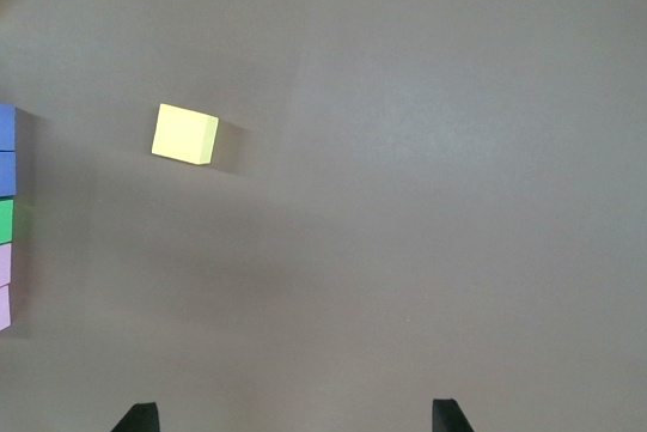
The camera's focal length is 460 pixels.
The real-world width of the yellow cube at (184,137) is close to 7.1 cm.
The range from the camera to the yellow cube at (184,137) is 57.1 cm.
